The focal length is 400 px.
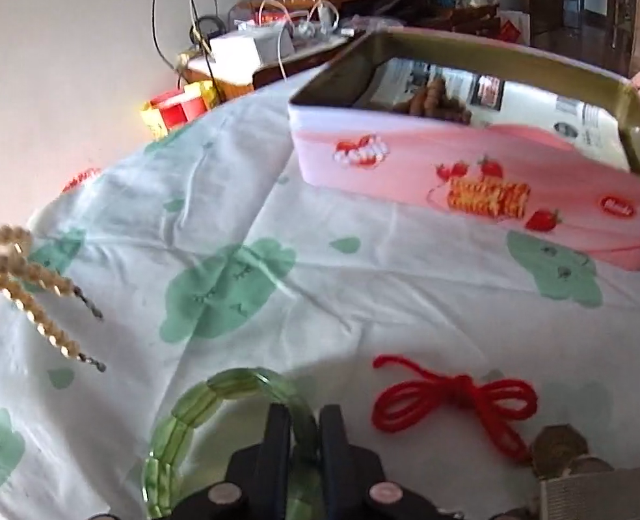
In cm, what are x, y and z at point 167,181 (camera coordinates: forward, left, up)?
(23.9, 9.6, 5.2)

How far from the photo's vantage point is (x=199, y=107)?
1191 millimetres

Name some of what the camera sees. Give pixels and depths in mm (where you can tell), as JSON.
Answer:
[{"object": "cloth-covered table", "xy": [245, 275], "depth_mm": 177}, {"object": "green glass bracelet", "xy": [186, 431]}, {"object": "grey metal band", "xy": [635, 490]}, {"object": "tin", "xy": [479, 184], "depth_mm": 169}, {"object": "red yarn bow", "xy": [453, 399], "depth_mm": 119}]

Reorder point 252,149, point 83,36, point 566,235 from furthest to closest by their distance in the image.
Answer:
point 83,36
point 252,149
point 566,235

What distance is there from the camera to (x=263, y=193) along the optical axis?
21.8 cm

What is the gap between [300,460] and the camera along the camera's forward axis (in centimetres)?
10.4

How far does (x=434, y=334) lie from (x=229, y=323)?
8.2 cm

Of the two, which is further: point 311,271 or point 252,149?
point 252,149

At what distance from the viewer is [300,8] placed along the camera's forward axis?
44.75 inches

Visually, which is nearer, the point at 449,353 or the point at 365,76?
the point at 449,353

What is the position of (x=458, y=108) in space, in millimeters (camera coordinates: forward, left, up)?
(234, -89, 100)

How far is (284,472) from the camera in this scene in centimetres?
7.9

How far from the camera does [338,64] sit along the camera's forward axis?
0.760 feet

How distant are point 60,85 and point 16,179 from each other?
370mm

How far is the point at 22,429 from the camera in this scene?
0.123 metres

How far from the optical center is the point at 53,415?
12.9 centimetres

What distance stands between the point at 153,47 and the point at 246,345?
1.415 metres

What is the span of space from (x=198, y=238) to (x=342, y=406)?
11.6cm
